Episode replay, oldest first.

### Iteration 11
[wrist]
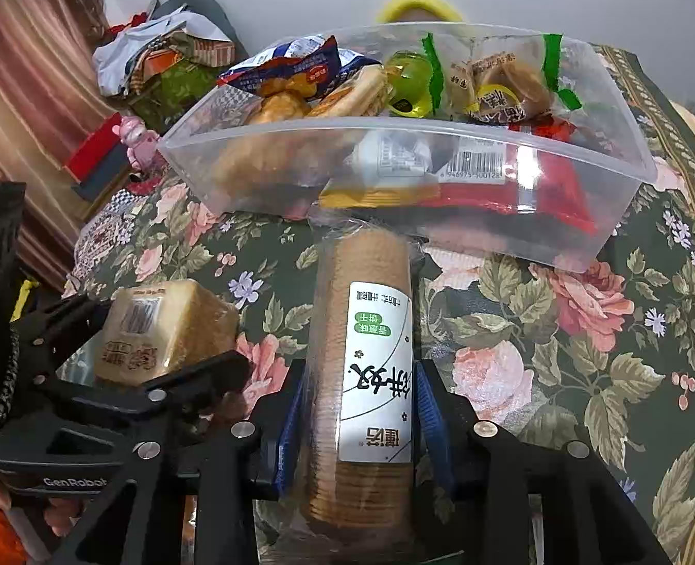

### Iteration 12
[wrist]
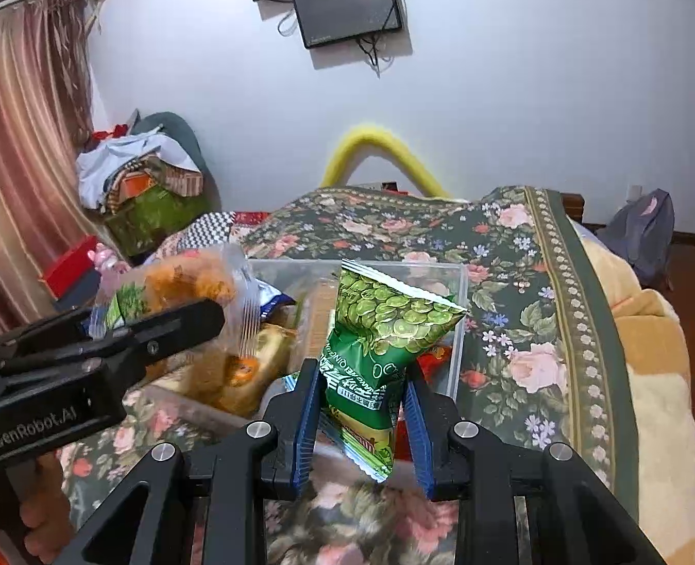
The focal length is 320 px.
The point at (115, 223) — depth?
1303 millimeters
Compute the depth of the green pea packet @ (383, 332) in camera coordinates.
101 millimeters
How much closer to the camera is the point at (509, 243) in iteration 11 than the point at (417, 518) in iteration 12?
24 millimeters
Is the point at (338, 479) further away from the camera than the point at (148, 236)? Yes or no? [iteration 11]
No
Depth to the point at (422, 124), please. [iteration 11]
98 millimeters
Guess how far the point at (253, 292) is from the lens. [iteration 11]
164 millimeters
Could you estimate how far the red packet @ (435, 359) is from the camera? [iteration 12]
226 millimeters
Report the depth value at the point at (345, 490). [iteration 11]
77 millimeters
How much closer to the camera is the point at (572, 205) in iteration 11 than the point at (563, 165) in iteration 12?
962 millimeters
